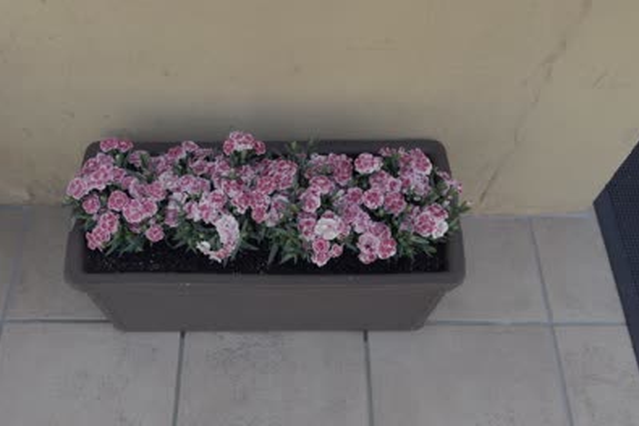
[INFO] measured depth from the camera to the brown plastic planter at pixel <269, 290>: 1.554 metres
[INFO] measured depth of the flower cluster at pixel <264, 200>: 1.515 metres
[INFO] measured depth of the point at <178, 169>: 1.576 metres
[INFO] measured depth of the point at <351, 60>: 1.506 metres
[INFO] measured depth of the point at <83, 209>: 1.568 metres
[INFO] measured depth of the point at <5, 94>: 1.588 metres
